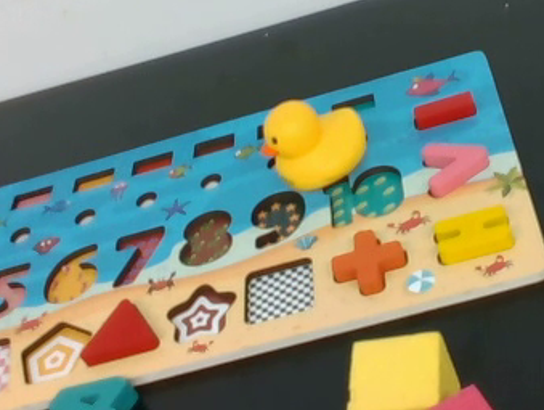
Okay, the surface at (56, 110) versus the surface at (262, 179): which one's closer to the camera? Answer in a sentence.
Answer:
Between the surface at (262, 179) and the surface at (56, 110), the nearer to the camera turns out to be the surface at (262, 179).
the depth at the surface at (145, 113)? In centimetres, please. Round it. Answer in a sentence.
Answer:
From the viewpoint of this photo, the surface at (145, 113) is 57 cm away.
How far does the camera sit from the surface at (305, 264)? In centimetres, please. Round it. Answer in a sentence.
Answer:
From the viewpoint of this photo, the surface at (305, 264) is 42 cm away.
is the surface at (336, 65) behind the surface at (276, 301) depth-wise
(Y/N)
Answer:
Y.
